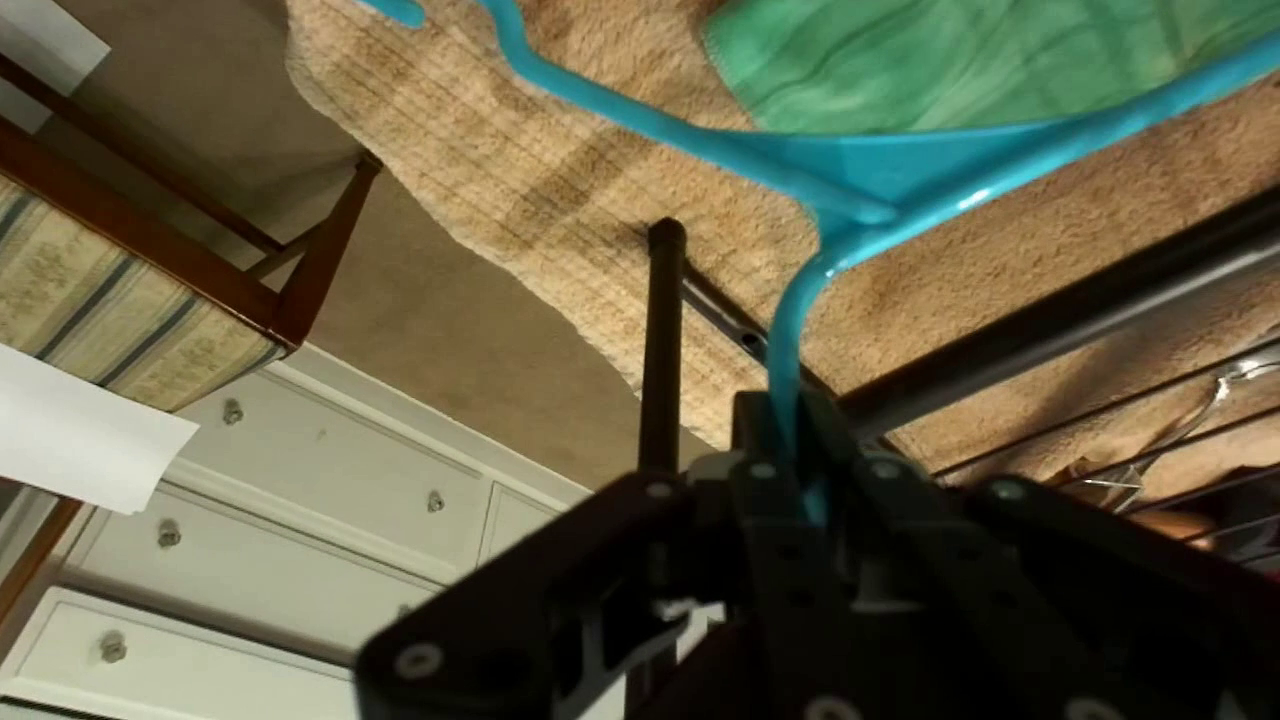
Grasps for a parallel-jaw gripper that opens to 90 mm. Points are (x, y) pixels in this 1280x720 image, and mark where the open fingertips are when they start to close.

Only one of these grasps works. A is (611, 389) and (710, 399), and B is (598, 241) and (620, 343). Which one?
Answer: A

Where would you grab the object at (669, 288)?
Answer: [[616, 389], [705, 390]]

